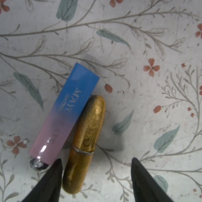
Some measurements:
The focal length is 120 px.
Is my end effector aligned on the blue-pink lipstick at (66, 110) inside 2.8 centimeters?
No.
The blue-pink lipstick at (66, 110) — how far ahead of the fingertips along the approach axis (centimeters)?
About 0.7 centimeters along the axis.
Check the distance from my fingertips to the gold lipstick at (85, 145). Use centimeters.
About 2.1 centimeters from the gold lipstick at (85, 145).
